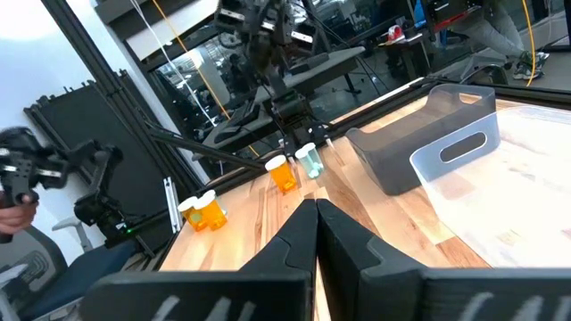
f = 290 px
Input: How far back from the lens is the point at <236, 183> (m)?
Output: The depth is 0.771 m.
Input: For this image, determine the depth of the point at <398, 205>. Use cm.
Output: 39.3 cm, roughly.
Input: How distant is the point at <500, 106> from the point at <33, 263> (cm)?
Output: About 195.2 cm.
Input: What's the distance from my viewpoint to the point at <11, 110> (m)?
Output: Approximately 2.365 m.
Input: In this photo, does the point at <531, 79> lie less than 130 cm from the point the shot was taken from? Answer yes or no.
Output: No
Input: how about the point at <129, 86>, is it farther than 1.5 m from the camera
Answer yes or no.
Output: Yes
